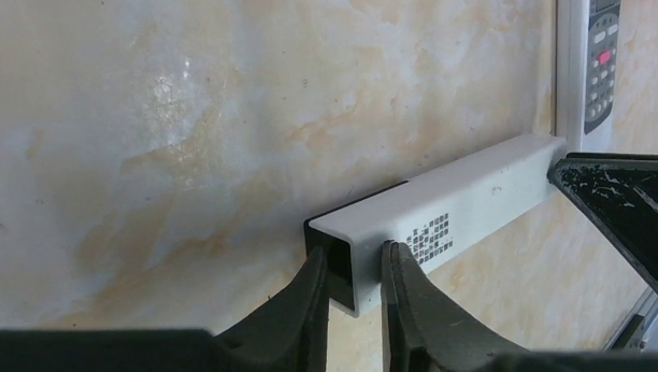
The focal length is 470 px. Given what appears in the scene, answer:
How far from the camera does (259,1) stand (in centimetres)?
13.0

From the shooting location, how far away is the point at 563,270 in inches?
13.06

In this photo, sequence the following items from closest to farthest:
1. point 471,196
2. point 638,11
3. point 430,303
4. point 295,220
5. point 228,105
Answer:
1. point 430,303
2. point 228,105
3. point 295,220
4. point 471,196
5. point 638,11

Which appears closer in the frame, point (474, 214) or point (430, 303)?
point (430, 303)

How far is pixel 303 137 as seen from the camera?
0.149m

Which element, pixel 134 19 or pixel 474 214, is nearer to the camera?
pixel 134 19

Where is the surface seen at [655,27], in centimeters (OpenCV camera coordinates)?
(26.9, -13.1, 36.3)

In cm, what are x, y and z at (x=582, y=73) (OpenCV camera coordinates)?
(14.0, -6.2, 24.7)

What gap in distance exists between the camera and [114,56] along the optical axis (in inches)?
4.30

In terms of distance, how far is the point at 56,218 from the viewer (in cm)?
10.8

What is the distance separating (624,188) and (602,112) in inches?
3.87

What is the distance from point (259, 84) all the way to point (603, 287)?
0.409 m

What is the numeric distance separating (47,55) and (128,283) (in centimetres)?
5.6

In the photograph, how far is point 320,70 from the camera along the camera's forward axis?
14.8cm

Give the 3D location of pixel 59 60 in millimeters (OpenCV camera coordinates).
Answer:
(-57, -27, 102)

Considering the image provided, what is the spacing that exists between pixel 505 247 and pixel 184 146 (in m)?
0.200

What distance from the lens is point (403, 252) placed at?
14.3 centimetres

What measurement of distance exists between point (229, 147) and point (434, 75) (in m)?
0.095

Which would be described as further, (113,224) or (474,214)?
(474,214)

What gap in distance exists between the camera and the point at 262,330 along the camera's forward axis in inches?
3.31

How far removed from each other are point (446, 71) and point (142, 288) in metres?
0.140

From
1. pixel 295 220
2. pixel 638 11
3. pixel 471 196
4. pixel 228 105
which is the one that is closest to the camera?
pixel 228 105

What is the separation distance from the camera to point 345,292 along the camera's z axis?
0.146 meters
